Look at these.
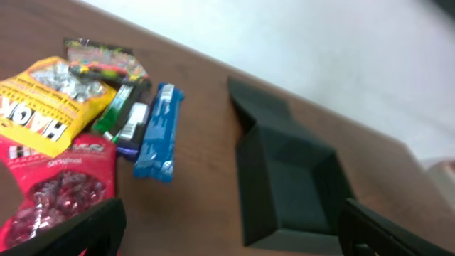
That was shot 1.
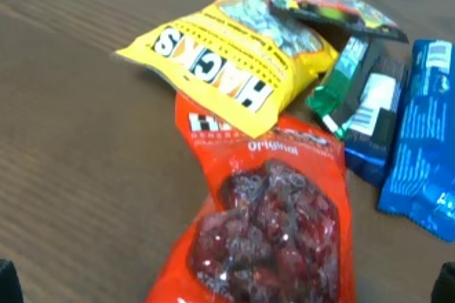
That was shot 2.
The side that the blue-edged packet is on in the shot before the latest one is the left.
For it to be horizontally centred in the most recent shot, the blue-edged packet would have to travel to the left.
